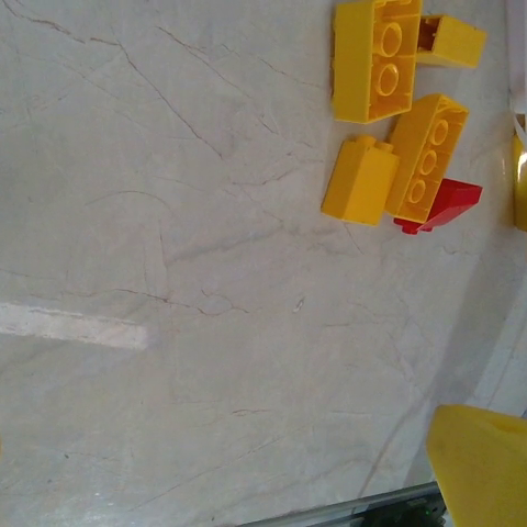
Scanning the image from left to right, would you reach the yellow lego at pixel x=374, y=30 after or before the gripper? after
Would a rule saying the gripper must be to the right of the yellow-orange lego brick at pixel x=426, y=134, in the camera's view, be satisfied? no
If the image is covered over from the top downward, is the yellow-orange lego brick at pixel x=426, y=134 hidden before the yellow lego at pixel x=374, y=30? no
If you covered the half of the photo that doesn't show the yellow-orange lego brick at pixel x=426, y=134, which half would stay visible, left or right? right
